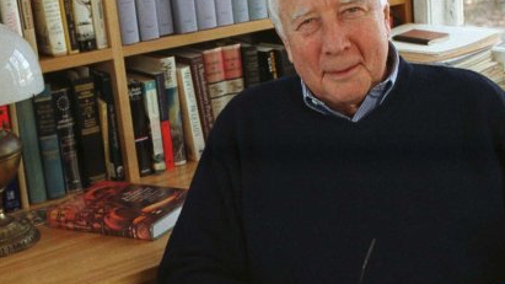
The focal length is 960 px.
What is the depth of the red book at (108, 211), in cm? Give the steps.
Endpoints: (52, 207), (176, 221)
Physical size ≈ 26.7 cm
Apparent size = sqrt((176 - 52)^2 + (221 - 207)^2) = 125 px
Depth = focal length * physical size / apparent size = 960 * 26.7 / 125 = 205.1 cm
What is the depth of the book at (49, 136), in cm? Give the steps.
Endpoints: (42, 92), (57, 199)
Physical size ≈ 24.8 cm
Apparent size = sqrt((57 - 42)^2 + (199 - 92)^2) = 108 px
Depth = focal length * physical size / apparent size = 960 * 24.8 / 108 = 220.4 cm
